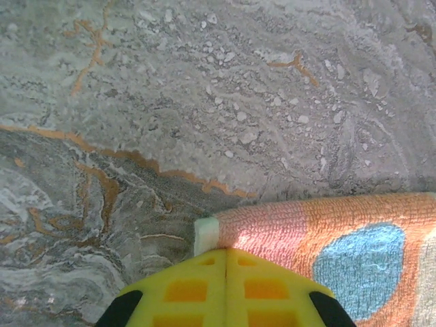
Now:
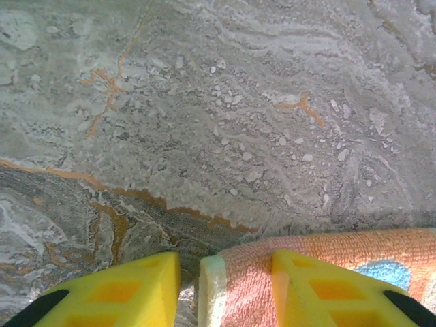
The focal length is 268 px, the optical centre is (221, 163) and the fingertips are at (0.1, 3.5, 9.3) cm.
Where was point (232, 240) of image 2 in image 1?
[229, 205]
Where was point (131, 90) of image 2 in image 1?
[118, 44]
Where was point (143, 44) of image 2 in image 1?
out of view
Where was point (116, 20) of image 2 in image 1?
out of view
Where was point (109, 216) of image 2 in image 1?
[98, 180]
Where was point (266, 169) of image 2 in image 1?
[262, 131]
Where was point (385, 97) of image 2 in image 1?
[378, 58]
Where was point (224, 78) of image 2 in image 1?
[215, 34]
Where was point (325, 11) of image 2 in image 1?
out of view
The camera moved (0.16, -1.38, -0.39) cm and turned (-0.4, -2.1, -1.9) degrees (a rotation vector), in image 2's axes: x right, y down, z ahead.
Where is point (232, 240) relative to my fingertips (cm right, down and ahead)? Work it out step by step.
Match in image 1: (229, 205)
Lens distortion: small
With the camera's turn undone = (229, 205) rotated by (0.4, 2.1, 1.9) degrees = (237, 204)
Parallax in y = 204 − 240 = -36 px
Pixels from centre = 204 − 163 = 41 px
Depth = (focal length × move down − pixels from centre × move ahead) / parallax = (268 × (-1.38) − 41 × (-0.39)) / (-36) = (-369.84 − (-15.99)) / (-36) = -353.85 / (-36) = 9.8 cm
Right of the camera = (x − centre x) × depth / focal length = (232 − 221) × 9.8 / 268 = 0.4 cm
Down from the camera = (y − centre y) × depth / focal length = (240 − 163) × 9.8 / 268 = 2.8 cm
From the fingertips = (right, down, depth) − fingertips = (0.4, 2.8, 9.8) − (0.1, 3.5, 9.3) = (0.3, -0.7, 0.5) cm
If I closed now, would that point be between the fingertips? maybe
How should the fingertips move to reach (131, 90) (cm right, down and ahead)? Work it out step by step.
Match in image 1: (118, 44)
Lens distortion: small
With the camera's turn undone = (118, 44) rotated by (0.4, 2.1, 1.9) degrees = (133, 40)
Parallax in y = 40 − 90 = -50 px
Pixels from centre = 40 − 163 = -123 px
Depth = (focal length × move down − pixels from centre × move ahead) / parallax = (268 × (-1.38) − (-123) × (-0.39)) / (-50) = (-369.84 − 47.97) / (-50) = -417.81 / (-50) = 8.4 cm
Right of the camera = (x − centre x) × depth / focal length = (131 − 221) × 8.4 / 268 = -2.8 cm
Down from the camera = (y − centre y) × depth / focal length = (90 − 163) × 8.4 / 268 = -2.3 cm
From the fingertips = (right, down, depth) − fingertips = (-2.8, -2.3, 8.4) − (0.1, 3.5, 9.3) = (-2.9, -5.8, -0.9) cm
If I closed now, would that point be between the fingertips? no
